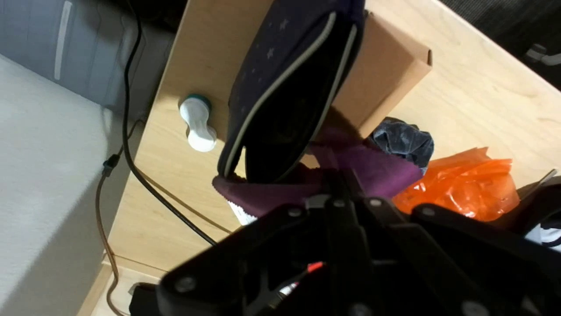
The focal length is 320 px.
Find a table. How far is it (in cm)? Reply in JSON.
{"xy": [482, 97], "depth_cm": 31.1}
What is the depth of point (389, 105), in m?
0.252
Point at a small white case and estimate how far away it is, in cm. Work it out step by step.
Pixel: (198, 123)
Endpoints: (191, 95), (204, 152)
Apparent size = √((204 − 191)² + (152 − 95)²) = 58 px
Physical size ≈ 6.6 cm
Distance from the camera = focal length × physical size ÷ apparent size = 320 × 6.6 ÷ 58 = 36.4 cm
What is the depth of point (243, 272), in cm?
9.4
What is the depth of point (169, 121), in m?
0.355
